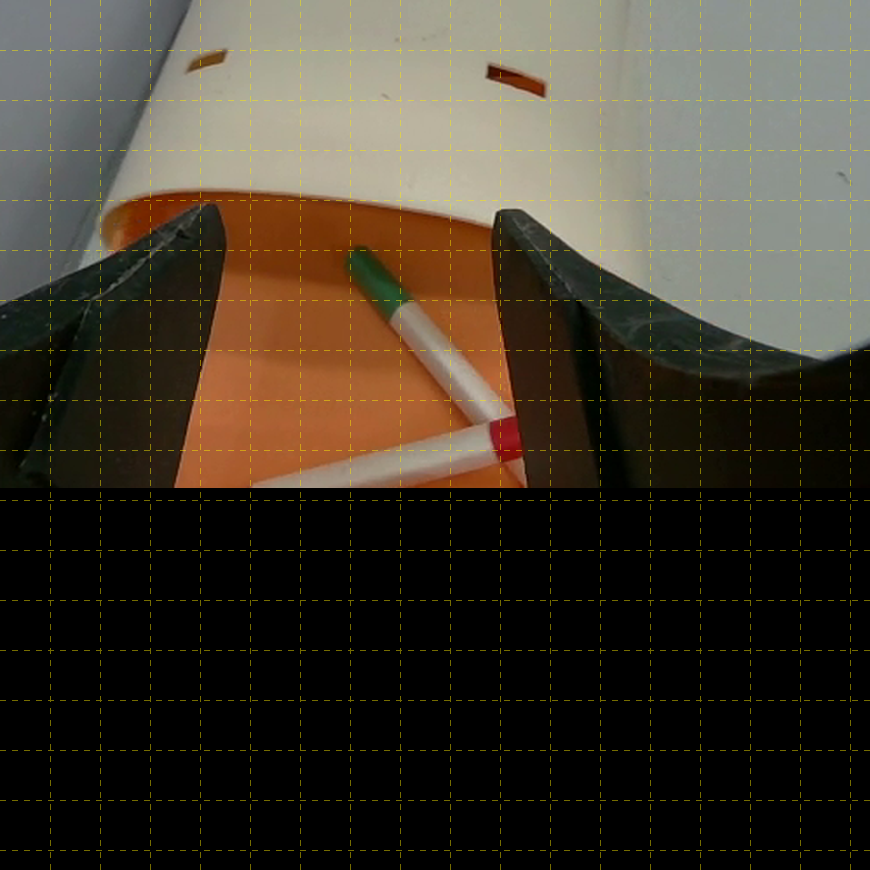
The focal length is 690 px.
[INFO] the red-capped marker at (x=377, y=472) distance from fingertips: 4.5 inches
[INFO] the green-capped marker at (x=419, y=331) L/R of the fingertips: right
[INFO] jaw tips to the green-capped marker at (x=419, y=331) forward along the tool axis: 0.9 inches
